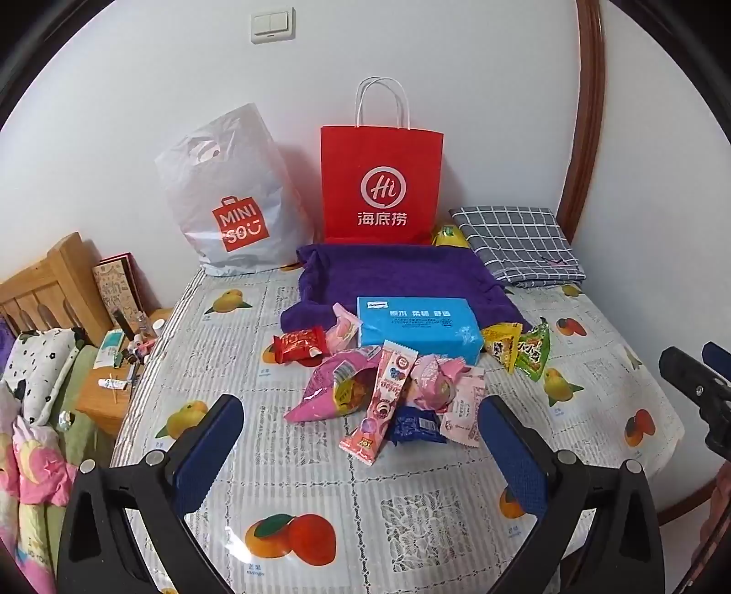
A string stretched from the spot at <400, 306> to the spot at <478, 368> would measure 13.1 cm.
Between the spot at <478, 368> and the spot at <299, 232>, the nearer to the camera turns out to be the spot at <478, 368>.
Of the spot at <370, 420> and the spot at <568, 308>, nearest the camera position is the spot at <370, 420>.
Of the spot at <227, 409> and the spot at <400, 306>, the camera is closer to the spot at <227, 409>.
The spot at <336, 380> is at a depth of 24.9 cm.
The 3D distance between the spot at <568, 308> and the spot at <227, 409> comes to 62.5 cm.
